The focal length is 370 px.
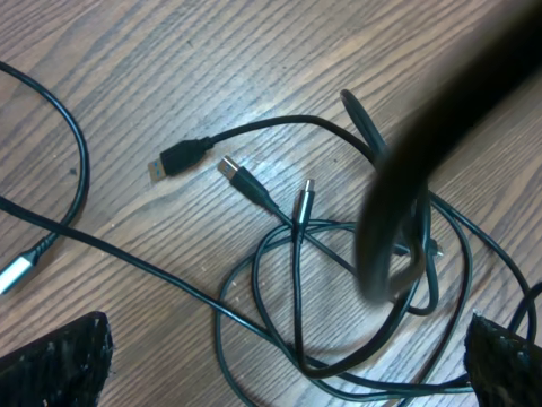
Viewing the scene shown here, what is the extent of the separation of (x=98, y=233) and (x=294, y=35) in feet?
0.63

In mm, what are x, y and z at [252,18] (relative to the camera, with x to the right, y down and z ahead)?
(-13, -131, 261)

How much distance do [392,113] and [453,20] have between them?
0.09m

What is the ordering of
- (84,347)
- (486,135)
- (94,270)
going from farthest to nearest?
(486,135) → (94,270) → (84,347)

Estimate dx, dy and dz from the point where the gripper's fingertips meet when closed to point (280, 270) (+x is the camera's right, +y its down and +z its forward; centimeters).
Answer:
(0.2, 1.2, 15.6)

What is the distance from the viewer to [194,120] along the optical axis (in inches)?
9.99

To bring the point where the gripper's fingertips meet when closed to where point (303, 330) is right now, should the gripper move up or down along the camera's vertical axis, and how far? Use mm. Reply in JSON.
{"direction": "down", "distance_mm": 53}

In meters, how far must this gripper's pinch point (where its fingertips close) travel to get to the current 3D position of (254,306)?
0.16

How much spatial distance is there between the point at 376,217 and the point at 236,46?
0.511 feet

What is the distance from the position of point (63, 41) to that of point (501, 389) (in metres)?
0.30

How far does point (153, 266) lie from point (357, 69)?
0.650 feet

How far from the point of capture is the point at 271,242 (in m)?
0.25

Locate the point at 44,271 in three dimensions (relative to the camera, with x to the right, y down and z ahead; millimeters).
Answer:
(-144, 43, 241)

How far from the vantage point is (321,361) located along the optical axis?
0.819 ft

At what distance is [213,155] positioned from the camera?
253 mm

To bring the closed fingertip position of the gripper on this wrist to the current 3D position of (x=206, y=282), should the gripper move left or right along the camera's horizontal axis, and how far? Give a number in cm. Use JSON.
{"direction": "left", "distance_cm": 4.8}

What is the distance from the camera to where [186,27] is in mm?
257

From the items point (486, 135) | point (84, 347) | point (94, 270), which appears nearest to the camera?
point (84, 347)

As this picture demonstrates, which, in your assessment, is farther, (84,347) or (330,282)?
(330,282)

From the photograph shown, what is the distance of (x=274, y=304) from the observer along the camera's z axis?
0.820ft

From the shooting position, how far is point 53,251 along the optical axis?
24.2 cm

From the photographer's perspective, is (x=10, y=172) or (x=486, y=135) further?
(x=486, y=135)

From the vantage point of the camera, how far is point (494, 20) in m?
0.28

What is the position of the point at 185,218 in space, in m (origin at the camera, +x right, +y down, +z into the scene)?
(-0.056, 0.010, 0.249)

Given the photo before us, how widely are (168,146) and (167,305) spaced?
0.346 ft

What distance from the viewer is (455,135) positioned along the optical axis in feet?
0.88
